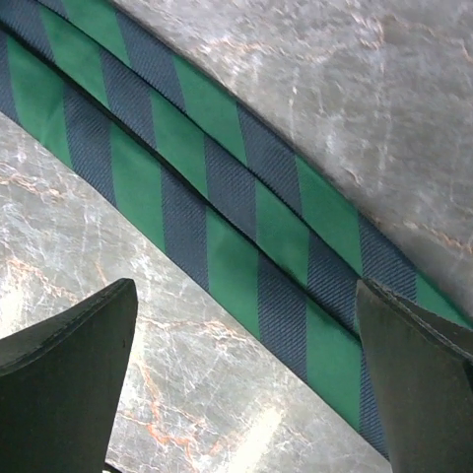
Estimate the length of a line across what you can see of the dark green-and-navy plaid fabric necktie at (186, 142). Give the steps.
Actual size: about 7.1 cm
Edges: (125, 215), (228, 93)
Size in the image = sqrt((228 - 125)^2 + (215 - 93)^2) = 160 px
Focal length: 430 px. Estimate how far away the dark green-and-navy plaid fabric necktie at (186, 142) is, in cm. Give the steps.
Distance from the camera = focal length * actual size / size in the image = 430 * 7.1 / 160 = 19.1 cm
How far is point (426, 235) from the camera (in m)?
0.169
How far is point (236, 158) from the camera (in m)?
0.181
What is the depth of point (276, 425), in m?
0.212
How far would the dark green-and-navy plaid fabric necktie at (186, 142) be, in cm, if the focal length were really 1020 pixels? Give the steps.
Distance from the camera = focal length * actual size / size in the image = 1020 * 7.1 / 160 = 45.3 cm
